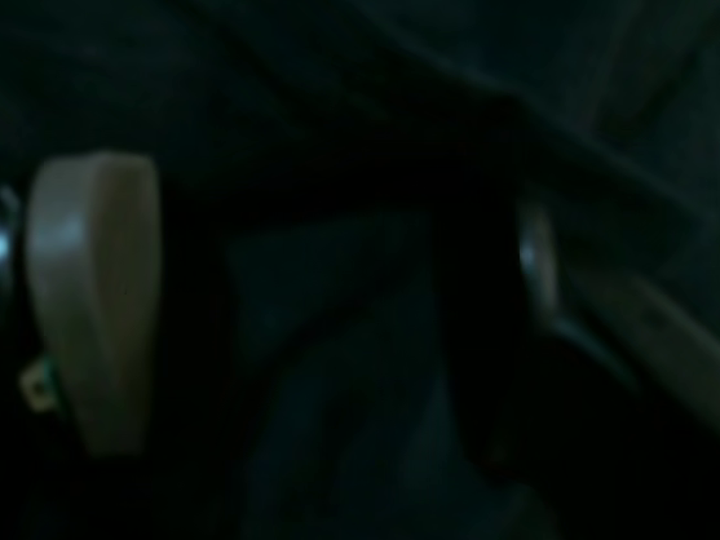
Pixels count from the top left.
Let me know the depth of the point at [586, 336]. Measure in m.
approximately 0.078 metres
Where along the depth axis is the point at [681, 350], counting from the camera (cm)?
approximately 7.5 centimetres
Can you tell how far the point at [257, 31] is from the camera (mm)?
approximately 122 millimetres
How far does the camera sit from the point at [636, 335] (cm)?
approximately 7.6 centimetres
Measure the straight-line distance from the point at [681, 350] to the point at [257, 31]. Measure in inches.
approximately 3.3 inches
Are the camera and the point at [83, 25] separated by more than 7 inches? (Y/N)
N
